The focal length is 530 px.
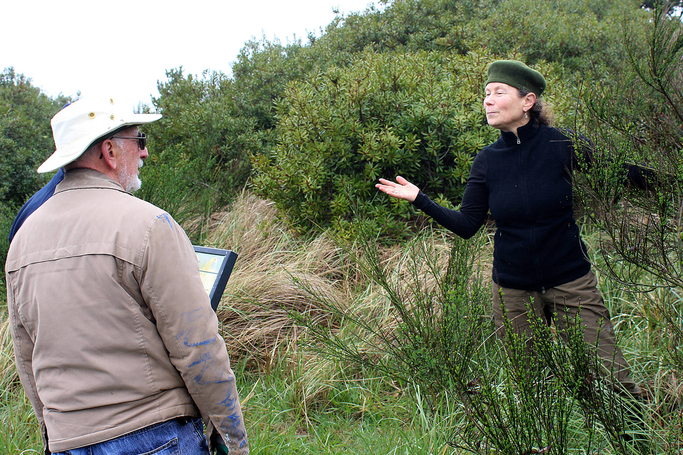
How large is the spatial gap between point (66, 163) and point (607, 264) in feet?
6.35

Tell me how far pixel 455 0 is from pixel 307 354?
8893 millimetres

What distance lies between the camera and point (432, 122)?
5.23 m

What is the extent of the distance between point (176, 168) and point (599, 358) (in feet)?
19.6

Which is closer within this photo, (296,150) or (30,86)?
(296,150)

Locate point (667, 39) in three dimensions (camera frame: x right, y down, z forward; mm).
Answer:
(1946, -1126, 3109)

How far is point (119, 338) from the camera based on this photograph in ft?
5.49

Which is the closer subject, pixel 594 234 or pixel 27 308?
pixel 27 308

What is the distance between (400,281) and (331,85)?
2482mm

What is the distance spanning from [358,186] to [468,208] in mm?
2303

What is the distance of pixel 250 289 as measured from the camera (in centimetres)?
474

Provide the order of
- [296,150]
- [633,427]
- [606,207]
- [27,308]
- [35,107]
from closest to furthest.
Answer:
[27,308], [606,207], [633,427], [296,150], [35,107]

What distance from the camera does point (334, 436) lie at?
10.7ft

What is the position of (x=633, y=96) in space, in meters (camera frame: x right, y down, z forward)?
(2.08, -0.93, 3.72)

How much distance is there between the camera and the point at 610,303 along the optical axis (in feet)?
13.1

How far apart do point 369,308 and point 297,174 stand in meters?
1.84

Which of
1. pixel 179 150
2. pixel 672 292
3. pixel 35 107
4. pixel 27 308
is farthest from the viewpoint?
pixel 35 107

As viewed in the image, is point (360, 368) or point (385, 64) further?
point (385, 64)

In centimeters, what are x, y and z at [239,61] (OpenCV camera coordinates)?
(-205, -336, 1076)

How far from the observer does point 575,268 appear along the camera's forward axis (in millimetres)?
2771

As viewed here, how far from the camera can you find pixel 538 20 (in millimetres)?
8805

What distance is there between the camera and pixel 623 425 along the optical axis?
78.2 inches

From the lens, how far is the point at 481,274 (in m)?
3.45
